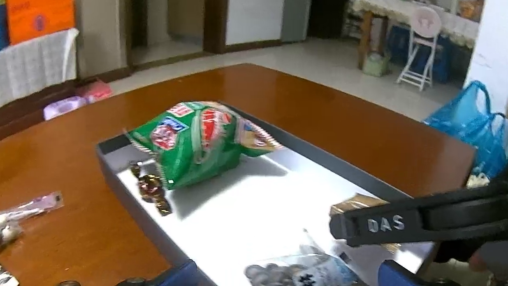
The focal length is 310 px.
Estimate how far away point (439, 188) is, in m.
0.36
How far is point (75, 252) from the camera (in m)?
0.22
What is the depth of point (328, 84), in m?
2.26
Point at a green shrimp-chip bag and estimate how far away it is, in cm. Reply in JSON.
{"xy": [194, 142], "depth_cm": 26.3}
